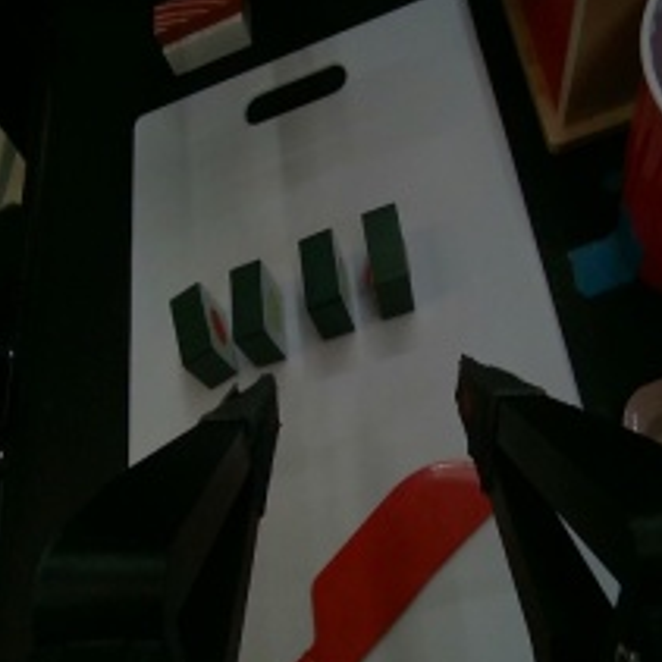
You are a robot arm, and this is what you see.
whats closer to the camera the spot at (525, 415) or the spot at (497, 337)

The spot at (525, 415)

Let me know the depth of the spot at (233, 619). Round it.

4 inches

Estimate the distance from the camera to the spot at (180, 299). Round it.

12 inches

